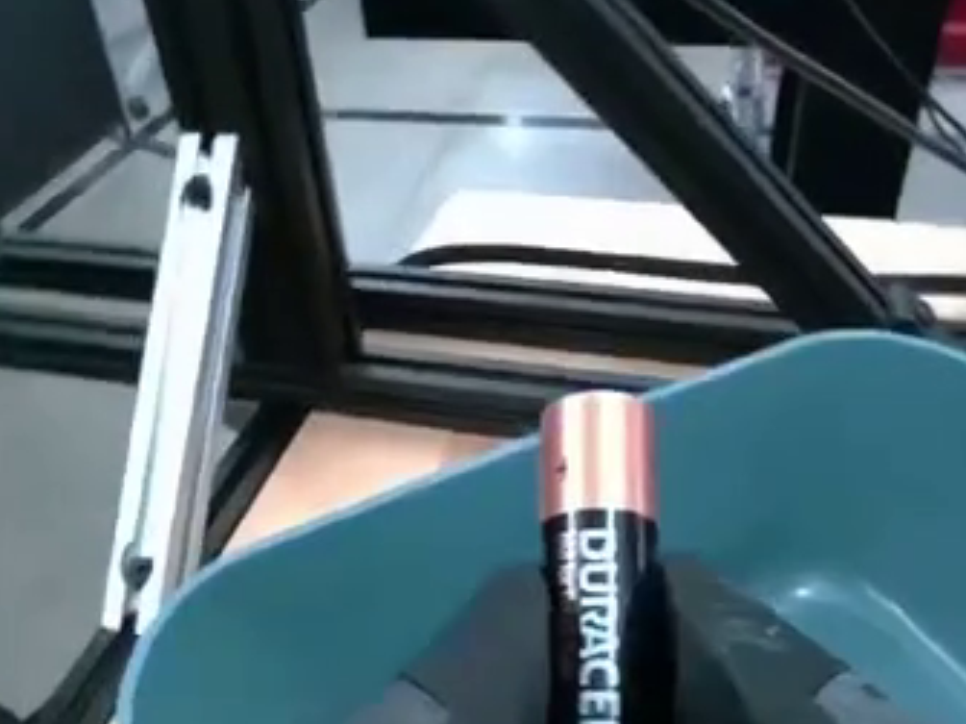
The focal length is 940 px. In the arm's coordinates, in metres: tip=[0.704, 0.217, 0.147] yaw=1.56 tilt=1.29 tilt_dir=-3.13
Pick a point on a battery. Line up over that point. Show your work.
Battery: at (595, 627)
Spot straight below the gripper: (580, 602)
Gap right in the picture ≈ 0.001 m
Gap up in the picture ≈ -0.014 m
Picture right, in the arm's axes = (cos(yaw), sin(yaw)) = (cos(1.56), sin(1.56)) = (0.011, 1.000)
Picture up, in the arm's axes = (-sin(yaw), cos(yaw)) = (-1.000, 0.011)
Move = gap right × picture right + gap up × picture up = 0.001 × (0.011, 1.000) + (-0.014) × (-1.000, 0.011) = (0.014, 0.001) m
Goal = tip + move = (0.704, 0.217) + (0.014, 0.001) = (0.718, 0.218) m
Length of the move = √(0.014² + 0.001²) = 0.014 m
Already lined up (within 0.02 m)? 0.014 < 0.02, so yes
